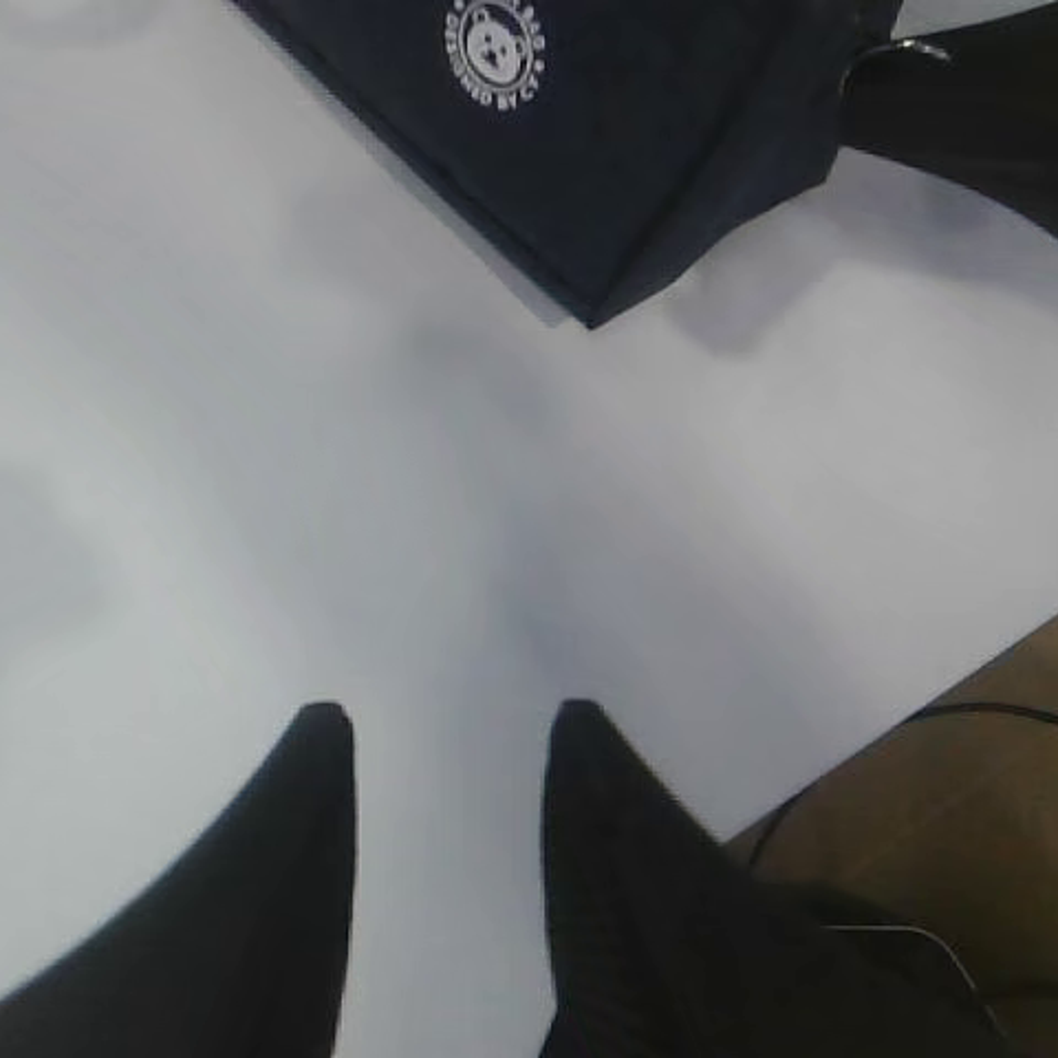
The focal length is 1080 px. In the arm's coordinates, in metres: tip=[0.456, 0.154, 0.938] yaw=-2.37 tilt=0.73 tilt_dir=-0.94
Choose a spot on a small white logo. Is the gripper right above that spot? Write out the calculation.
Small white logo: at (512, 38)
Going straight down, the gripper lands at: (359, 855)
Error right in the image ≈ 0.028 m
Error up in the image ≈ 0.193 m
Image right, in the arm's axes = (cos(yaw), sin(yaw)) = (cos(-2.37), sin(-2.37)) = (-0.717, -0.697)
Image up, in the arm's axes = (-sin(yaw), cos(yaw)) = (0.697, -0.717)
Move = error right · image right + error up · image up = 0.028 · (-0.717, -0.697) + 0.193 · (0.697, -0.717) = (0.114, -0.158) m
Target = tip + move = (0.456, 0.154) + (0.114, -0.158) = (0.570, -0.004) m
Distance to move = √(0.114² + (-0.158)²) = 0.195 m
Lined up (within 0.02 m)? 0.195 ≥ 0.02, so no
